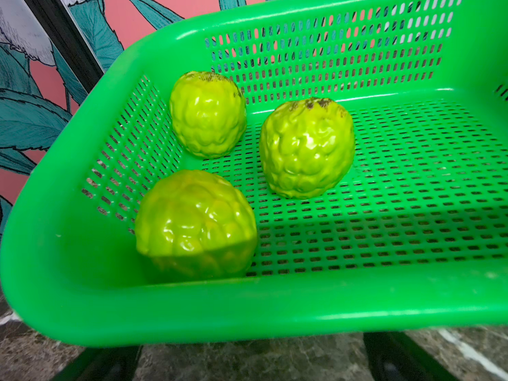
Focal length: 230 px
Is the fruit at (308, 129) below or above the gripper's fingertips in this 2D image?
Above
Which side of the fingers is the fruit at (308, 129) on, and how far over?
Right 3.9 centimetres
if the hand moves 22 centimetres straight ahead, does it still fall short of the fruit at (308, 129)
No
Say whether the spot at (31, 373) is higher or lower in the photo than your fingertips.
Lower
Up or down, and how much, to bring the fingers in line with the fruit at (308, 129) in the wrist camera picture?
Up 5.3 centimetres
